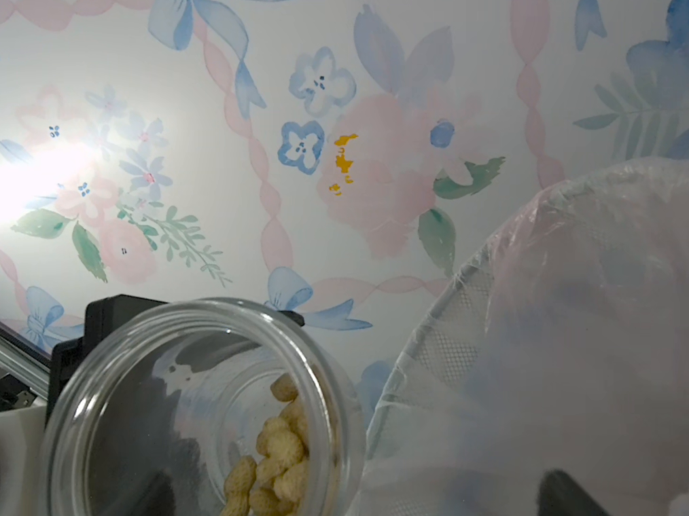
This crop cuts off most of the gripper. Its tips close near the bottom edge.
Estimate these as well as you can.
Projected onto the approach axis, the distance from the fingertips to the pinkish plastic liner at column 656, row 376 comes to 17.7 cm.
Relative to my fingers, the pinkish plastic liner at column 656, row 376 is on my right.
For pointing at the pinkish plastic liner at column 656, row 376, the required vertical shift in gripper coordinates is down.
